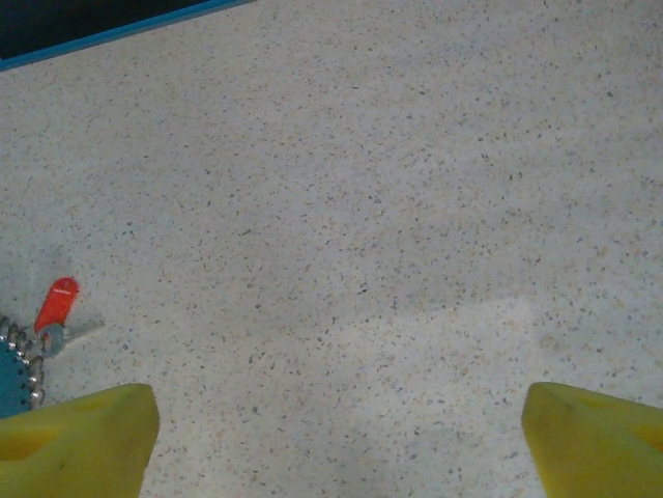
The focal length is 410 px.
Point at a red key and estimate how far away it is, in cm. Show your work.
Pixel: (57, 304)
Endpoints: (47, 326), (70, 278)
Span in pixels = sqrt((70 - 47)**2 + (326 - 278)**2) = 53 px
Physical span ~ 3.9 cm
Depth = focal length * physical span / span in pixels = 410 * 3.9 / 53 = 30.2 cm
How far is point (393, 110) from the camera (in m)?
0.329
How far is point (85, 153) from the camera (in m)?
0.387
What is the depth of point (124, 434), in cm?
8.2
